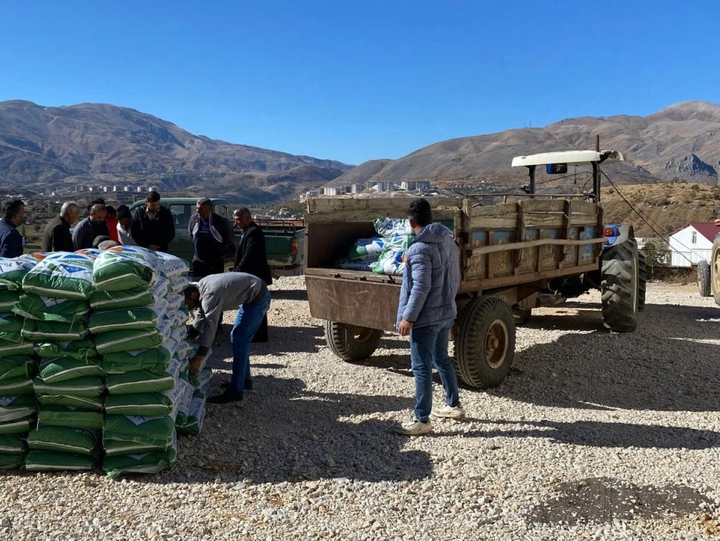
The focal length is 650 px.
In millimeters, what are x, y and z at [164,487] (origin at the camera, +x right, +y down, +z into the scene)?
(-1225, 1358, 4046)

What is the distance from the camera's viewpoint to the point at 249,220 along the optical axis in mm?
6654

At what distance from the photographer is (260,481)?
4.22 meters

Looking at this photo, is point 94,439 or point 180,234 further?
point 180,234

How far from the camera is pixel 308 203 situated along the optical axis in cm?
658

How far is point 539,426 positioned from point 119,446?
3291mm

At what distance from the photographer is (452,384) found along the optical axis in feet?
17.9

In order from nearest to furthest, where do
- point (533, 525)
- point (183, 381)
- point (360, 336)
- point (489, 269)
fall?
point (533, 525), point (183, 381), point (489, 269), point (360, 336)

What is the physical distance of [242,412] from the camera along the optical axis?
5.56m

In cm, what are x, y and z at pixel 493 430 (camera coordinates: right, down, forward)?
(106, 127, 532)

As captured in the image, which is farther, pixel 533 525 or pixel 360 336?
pixel 360 336

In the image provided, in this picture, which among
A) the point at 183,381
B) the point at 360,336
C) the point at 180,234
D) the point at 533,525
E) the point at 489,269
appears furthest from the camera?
the point at 180,234

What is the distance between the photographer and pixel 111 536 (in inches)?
137

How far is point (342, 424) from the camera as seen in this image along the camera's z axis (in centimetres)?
537

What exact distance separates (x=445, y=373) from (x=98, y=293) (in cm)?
276

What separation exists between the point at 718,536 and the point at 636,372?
3660 mm

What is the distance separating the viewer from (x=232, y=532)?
11.6 feet

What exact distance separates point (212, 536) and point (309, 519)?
555 mm

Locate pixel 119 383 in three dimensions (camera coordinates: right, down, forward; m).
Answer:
(-1.54, 0.72, 4.11)

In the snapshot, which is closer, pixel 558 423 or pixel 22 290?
pixel 22 290

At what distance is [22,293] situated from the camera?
4.21 metres

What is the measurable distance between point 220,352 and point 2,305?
12.8 feet

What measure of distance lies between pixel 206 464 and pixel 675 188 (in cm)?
5403
